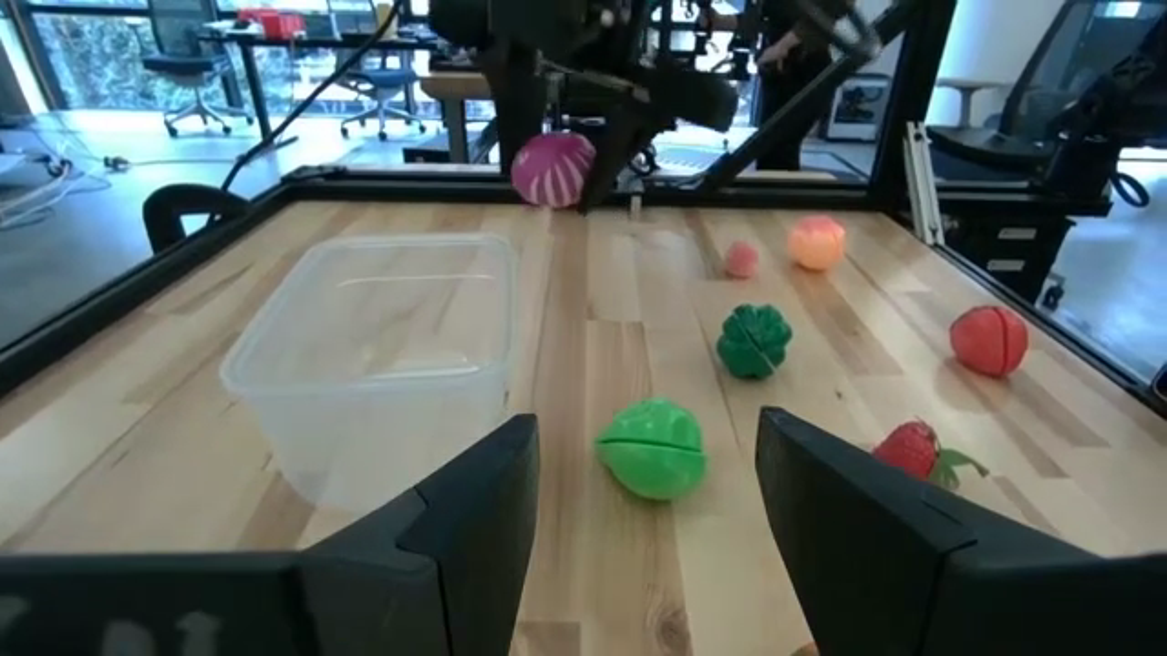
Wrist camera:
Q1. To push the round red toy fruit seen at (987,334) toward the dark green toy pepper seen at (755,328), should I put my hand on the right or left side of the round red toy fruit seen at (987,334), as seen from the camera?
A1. right

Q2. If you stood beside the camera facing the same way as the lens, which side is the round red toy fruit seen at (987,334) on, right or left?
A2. right

